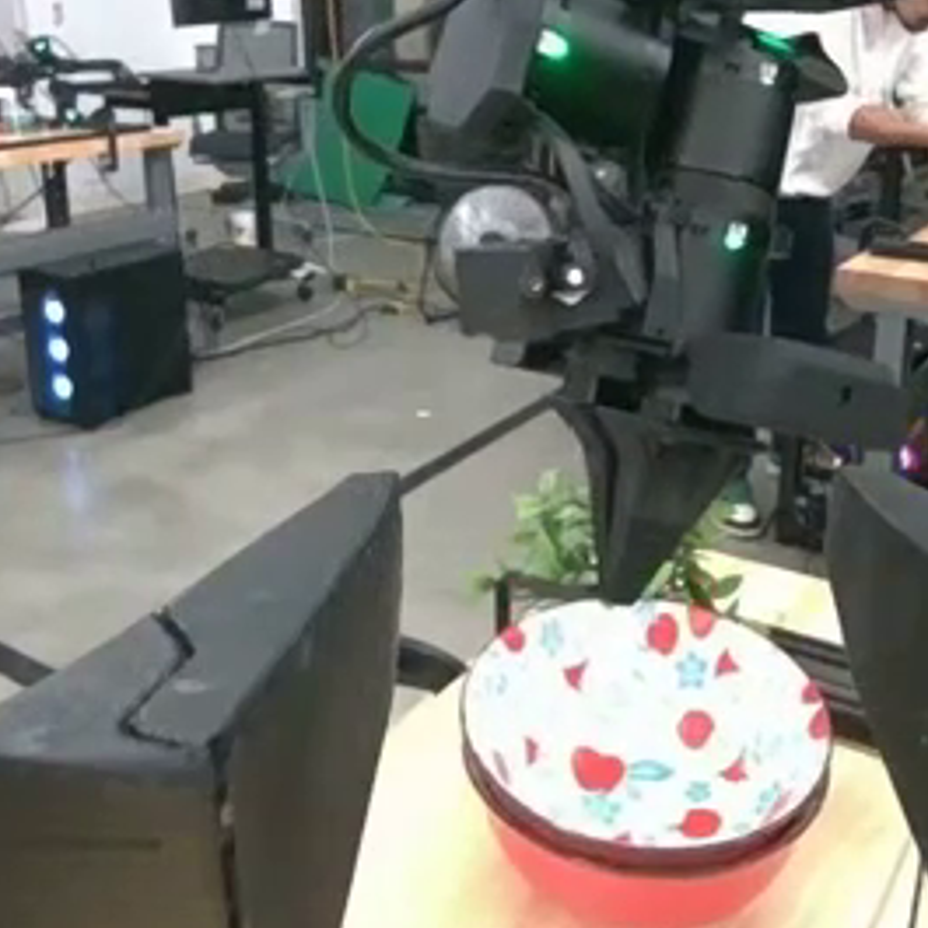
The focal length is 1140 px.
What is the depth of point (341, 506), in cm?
9.5
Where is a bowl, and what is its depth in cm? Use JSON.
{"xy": [642, 719], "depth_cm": 40.2}
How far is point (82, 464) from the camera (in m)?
3.13
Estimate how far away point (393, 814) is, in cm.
42.5
